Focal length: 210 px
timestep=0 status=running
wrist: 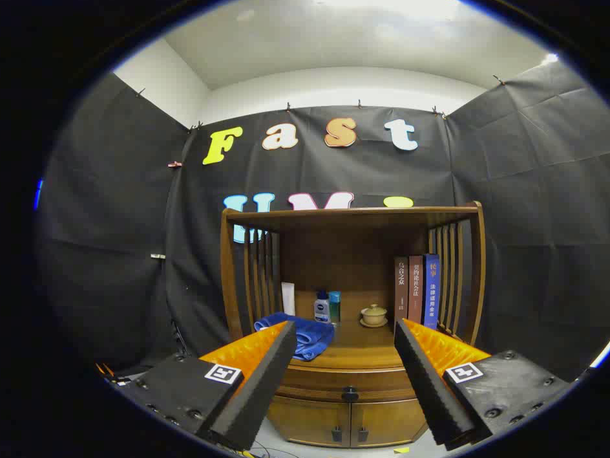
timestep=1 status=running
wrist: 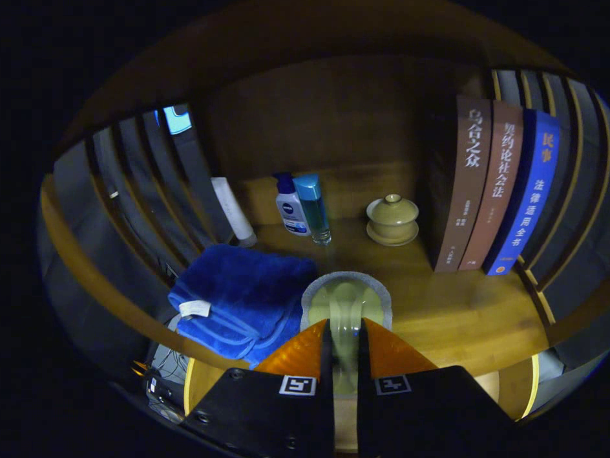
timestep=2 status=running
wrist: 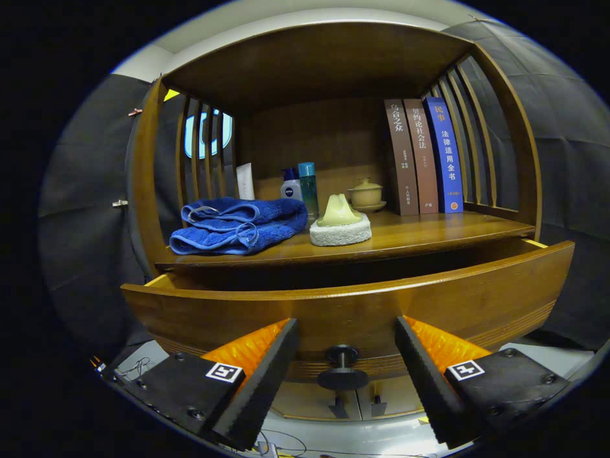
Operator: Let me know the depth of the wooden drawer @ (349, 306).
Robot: 136 millimeters
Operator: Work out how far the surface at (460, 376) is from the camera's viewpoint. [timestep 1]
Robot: 44 millimeters
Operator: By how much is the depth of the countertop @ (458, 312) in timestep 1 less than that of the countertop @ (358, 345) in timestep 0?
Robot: 279 millimeters
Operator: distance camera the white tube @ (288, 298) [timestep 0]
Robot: 681 millimeters
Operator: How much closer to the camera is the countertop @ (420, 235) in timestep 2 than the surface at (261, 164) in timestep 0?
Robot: 1076 millimeters
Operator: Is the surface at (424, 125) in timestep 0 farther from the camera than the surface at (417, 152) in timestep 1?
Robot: Yes
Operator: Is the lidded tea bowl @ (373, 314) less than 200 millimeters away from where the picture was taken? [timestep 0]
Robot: No
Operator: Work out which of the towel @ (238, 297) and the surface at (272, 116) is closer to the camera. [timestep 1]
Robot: The towel @ (238, 297)
